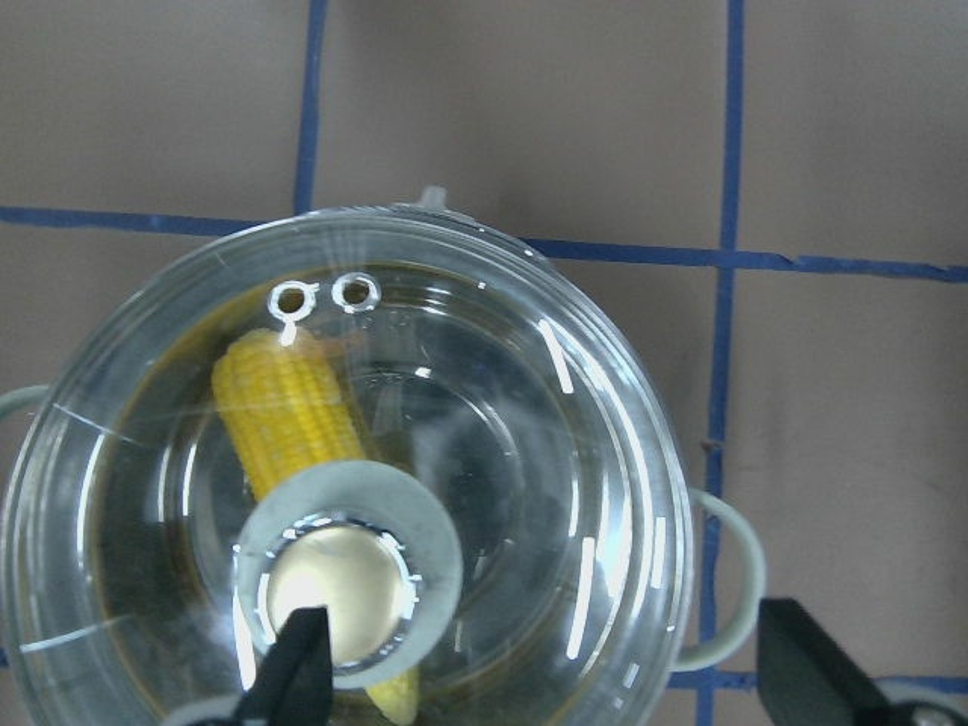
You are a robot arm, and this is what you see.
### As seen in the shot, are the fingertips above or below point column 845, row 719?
The fingertips appear above point column 845, row 719 in the shot.

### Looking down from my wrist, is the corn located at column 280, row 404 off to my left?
yes

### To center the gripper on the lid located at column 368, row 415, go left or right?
From what I can see, left.

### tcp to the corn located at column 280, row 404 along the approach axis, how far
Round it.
5 inches more.

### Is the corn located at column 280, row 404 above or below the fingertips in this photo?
In the photo, the corn located at column 280, row 404 is above the fingertips.

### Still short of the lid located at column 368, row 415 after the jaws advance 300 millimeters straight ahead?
no

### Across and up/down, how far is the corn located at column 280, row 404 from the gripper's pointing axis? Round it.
Go 4 inches left and 1 inch up.

